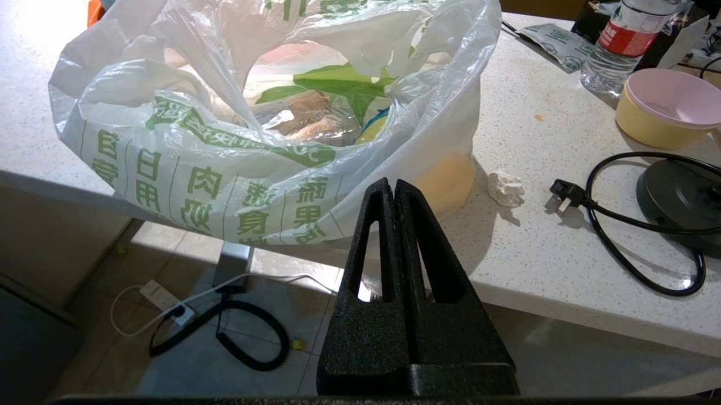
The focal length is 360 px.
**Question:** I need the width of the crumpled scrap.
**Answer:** 41 millimeters

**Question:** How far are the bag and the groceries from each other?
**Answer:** 158 millimeters

